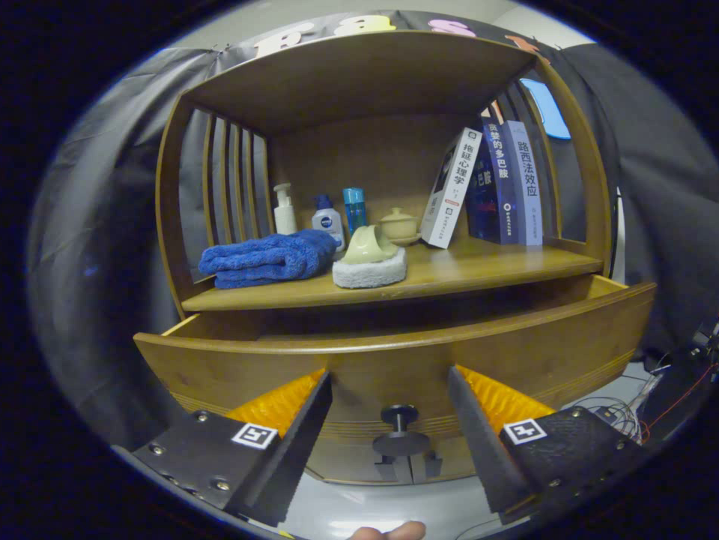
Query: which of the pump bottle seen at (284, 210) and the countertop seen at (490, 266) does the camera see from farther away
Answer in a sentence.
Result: I think the pump bottle.
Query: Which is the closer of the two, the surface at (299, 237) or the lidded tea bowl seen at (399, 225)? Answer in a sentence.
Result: It looks like the surface at (299, 237) is nearer.
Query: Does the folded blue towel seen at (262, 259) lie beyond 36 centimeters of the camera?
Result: no
